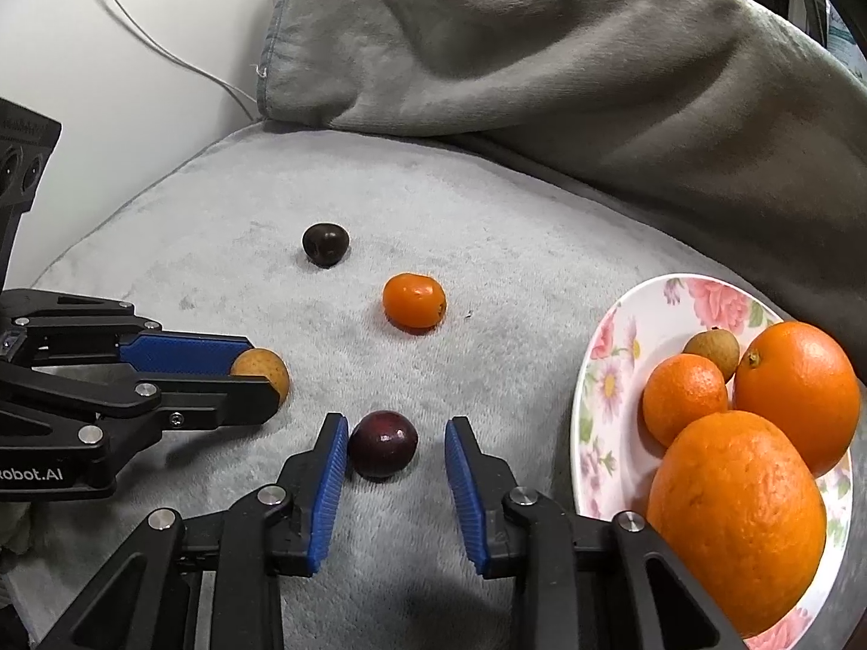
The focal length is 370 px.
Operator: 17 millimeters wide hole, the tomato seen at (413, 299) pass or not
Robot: No
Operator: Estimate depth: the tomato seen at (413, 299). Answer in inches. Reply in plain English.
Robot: The estimated depth of the tomato seen at (413, 299) from the camera is 6 inches.
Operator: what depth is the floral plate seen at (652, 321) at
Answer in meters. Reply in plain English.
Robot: The floral plate seen at (652, 321) has a depth from the camera of 0.13 meters.
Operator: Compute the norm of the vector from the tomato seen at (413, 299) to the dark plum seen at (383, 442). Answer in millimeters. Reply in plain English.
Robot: The straight-line distance between the tomato seen at (413, 299) and the dark plum seen at (383, 442) is 64 millimeters.
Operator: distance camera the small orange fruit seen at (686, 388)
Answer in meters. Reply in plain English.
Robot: From where the picture was taken, the small orange fruit seen at (686, 388) is about 0.10 meters away.
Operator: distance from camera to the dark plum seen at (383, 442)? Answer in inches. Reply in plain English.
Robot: The dark plum seen at (383, 442) lies at roughly 5 inches from the camera.
